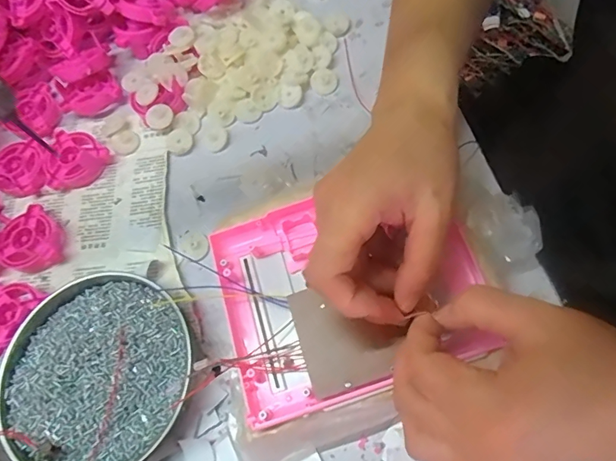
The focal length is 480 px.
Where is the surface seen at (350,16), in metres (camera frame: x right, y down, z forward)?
(0.040, -0.199, 0.439)

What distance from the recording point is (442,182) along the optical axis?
0.246 m

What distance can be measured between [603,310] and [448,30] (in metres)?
0.250

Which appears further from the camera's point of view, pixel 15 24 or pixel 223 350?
pixel 15 24

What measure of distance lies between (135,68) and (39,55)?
8.7 centimetres

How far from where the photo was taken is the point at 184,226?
15.10 inches

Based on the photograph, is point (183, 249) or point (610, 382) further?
point (183, 249)

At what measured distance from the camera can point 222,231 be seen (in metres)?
0.335

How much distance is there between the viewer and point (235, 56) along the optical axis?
0.415 m

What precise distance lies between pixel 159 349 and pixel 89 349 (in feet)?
0.155

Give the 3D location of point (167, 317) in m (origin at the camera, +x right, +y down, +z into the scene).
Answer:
(-0.099, 0.061, 0.344)

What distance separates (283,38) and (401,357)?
0.303 meters

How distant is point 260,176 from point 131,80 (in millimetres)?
155

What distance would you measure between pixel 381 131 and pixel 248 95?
19.5cm

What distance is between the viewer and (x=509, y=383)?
20.1cm

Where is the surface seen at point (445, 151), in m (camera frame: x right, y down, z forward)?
(0.074, -0.043, 0.253)

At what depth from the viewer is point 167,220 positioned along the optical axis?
388mm

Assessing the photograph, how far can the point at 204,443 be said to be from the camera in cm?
32.2

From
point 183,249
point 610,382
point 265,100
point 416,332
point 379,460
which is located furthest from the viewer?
point 265,100

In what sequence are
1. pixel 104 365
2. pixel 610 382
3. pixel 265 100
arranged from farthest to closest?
pixel 265 100, pixel 104 365, pixel 610 382

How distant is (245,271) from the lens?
331 millimetres

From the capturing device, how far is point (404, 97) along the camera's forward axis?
10.64 inches

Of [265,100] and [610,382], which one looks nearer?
[610,382]
